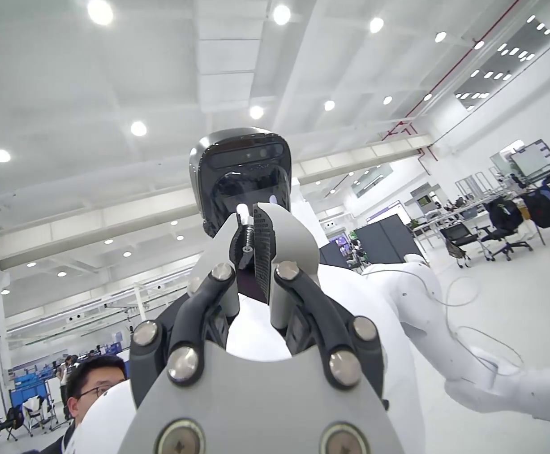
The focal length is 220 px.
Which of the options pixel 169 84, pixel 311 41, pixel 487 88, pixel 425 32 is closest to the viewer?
pixel 169 84

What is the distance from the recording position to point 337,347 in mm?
63

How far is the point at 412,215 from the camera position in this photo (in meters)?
6.233

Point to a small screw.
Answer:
[246,235]

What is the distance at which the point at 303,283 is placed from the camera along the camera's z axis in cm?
8.4

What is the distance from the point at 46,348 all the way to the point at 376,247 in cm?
762.6

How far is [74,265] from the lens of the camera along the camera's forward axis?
4.768 meters

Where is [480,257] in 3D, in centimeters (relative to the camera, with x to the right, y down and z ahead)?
(350.4, 53.5, 357.2)

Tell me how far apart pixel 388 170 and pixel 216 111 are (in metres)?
5.455

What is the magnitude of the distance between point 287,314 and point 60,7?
330.1cm

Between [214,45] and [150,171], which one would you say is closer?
[214,45]

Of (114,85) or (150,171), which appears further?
(150,171)

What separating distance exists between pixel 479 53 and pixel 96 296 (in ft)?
35.966

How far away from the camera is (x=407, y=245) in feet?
11.901

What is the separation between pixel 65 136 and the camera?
2.698m

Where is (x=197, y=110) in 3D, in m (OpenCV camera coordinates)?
(-1.246, -1.837, 3.248)

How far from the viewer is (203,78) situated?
2.846m

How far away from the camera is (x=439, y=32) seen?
3633 mm
